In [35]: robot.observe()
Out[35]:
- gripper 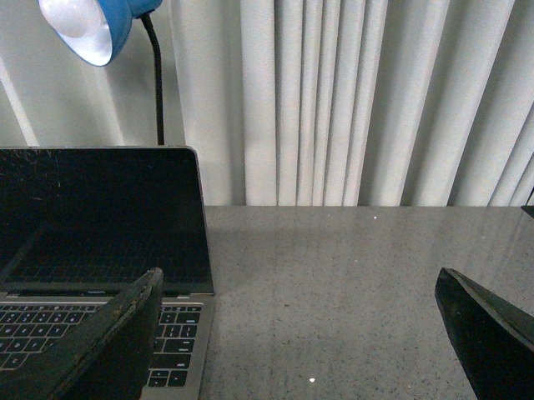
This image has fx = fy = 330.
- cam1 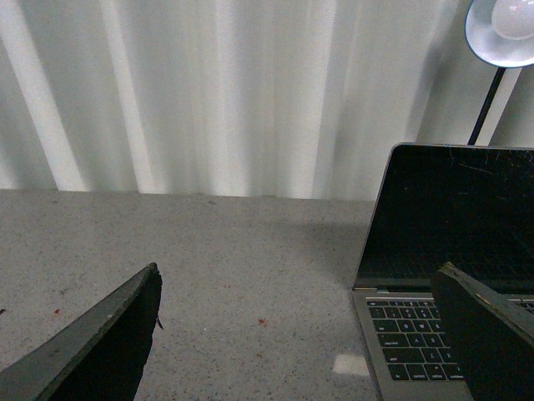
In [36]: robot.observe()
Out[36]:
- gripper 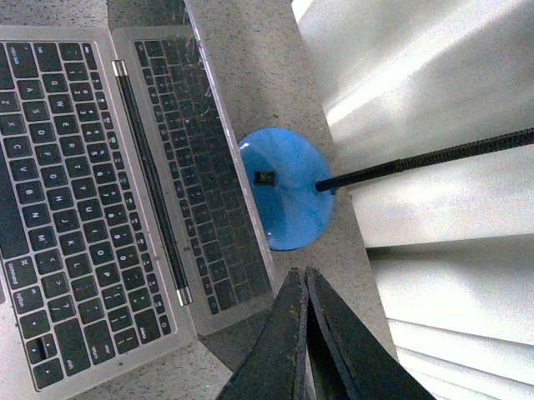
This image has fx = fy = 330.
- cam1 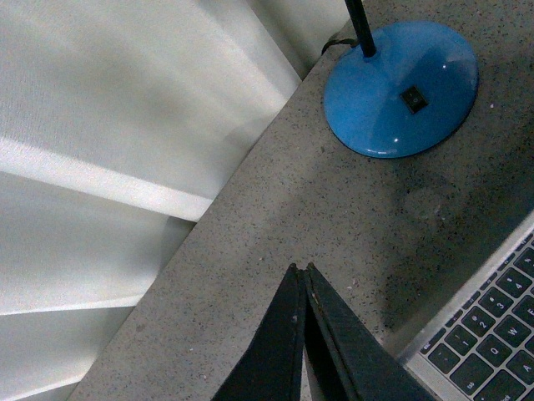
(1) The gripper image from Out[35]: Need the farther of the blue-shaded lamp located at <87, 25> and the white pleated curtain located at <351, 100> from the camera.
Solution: The white pleated curtain
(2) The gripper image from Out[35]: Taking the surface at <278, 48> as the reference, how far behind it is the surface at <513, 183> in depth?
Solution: 5.2 inches
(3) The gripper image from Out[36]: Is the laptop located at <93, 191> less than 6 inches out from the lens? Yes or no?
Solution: No
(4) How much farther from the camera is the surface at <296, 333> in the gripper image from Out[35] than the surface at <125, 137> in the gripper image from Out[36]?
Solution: 3.2 inches
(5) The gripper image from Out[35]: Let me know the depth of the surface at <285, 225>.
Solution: 22.7 inches
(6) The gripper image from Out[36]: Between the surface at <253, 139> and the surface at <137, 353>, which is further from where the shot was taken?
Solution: The surface at <253, 139>
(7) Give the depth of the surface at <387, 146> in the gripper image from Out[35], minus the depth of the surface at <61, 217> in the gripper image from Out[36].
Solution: 12.6 inches
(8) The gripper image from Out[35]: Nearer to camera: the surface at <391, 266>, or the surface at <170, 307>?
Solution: The surface at <170, 307>
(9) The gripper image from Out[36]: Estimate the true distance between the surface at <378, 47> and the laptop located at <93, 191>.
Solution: 14.1 inches
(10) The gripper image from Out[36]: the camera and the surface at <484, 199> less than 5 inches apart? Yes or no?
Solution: No
